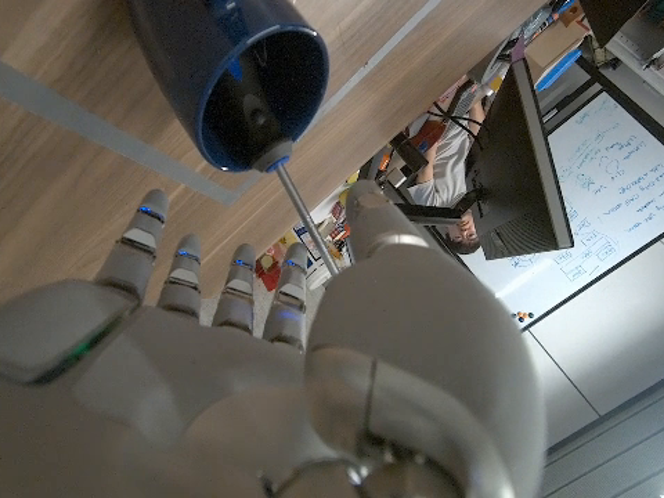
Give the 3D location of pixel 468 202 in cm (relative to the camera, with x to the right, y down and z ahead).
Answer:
(39.0, -12.5, 95.9)

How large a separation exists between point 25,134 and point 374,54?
346 millimetres

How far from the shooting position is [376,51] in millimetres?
374

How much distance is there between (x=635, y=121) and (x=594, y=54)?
42.4 cm

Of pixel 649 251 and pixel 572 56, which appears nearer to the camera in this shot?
pixel 572 56

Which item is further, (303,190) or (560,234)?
(560,234)

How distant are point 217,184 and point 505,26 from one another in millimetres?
555

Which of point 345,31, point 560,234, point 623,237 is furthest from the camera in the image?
point 623,237

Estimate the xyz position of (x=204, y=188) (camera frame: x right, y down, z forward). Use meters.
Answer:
(-0.151, -0.065, 0.344)

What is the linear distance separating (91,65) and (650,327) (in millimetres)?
2733

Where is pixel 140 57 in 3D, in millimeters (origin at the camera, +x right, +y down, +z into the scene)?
(-129, -119, 194)

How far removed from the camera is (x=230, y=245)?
50.8 centimetres

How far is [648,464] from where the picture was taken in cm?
163.1

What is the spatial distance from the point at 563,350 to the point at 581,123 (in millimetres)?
1256

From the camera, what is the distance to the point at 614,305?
80.28 inches

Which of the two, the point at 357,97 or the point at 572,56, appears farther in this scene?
the point at 572,56

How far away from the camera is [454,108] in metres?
1.135

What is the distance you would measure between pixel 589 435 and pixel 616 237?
105.8 centimetres

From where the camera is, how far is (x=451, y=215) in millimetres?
944

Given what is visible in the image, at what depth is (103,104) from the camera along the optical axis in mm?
199

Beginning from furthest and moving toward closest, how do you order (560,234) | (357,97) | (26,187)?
(560,234), (357,97), (26,187)

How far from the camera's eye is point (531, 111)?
678 mm

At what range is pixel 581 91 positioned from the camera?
80.18 inches
